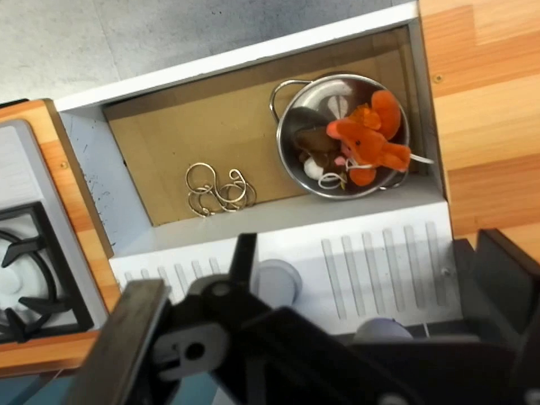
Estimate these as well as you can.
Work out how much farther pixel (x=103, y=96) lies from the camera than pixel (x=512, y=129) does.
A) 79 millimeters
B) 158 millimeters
A
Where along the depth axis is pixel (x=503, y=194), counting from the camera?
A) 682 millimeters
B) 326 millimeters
B
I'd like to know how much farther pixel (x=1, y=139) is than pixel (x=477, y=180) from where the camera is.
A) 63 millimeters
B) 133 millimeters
A
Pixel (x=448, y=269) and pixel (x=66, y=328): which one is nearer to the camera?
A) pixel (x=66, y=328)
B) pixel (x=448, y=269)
B
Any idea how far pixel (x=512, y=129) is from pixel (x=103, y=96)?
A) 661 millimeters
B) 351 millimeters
B
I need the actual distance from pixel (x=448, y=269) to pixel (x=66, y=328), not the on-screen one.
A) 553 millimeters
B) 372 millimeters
B
